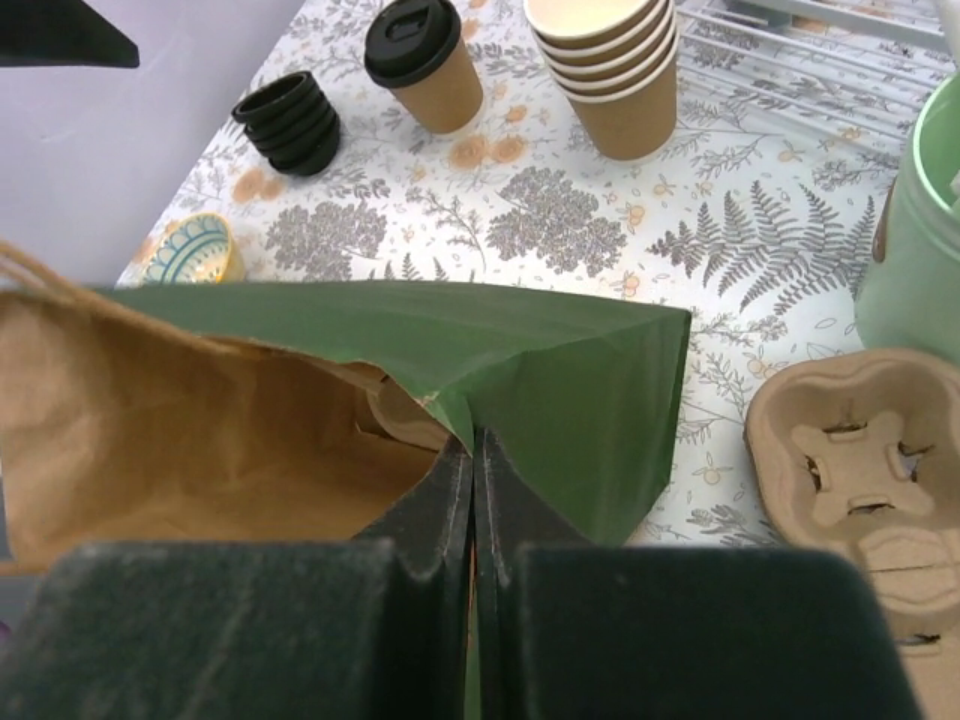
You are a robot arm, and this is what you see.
With x increasing rightward in the image, would sorting the list [the takeout coffee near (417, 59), the matt tan paper cup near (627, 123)] by descending x leave it unchanged?
No

If the matt tan paper cup should be pushed away from the takeout coffee, do the fingers go on its right or left side in the camera image?
Left

